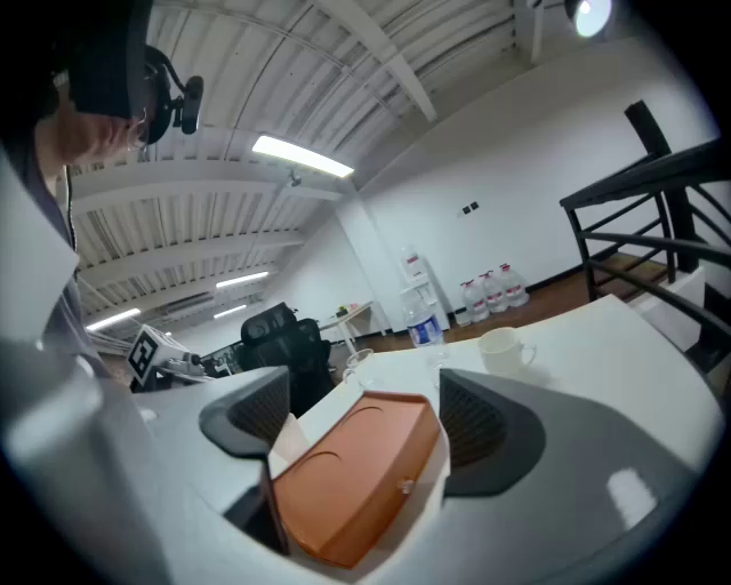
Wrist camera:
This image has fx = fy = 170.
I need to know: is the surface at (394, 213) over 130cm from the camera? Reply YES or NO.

YES

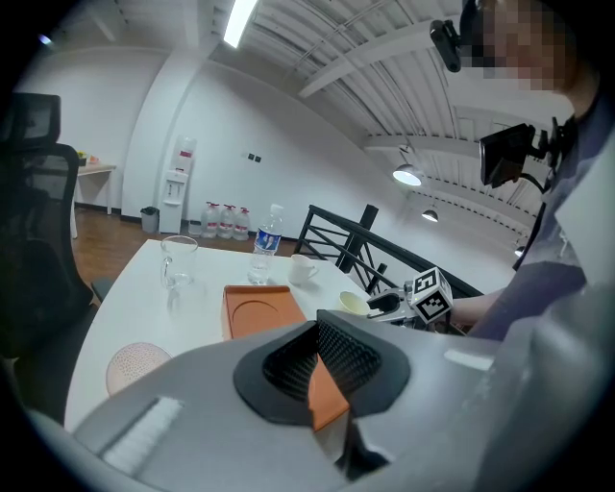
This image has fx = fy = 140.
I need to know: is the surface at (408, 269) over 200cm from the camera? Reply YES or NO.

YES

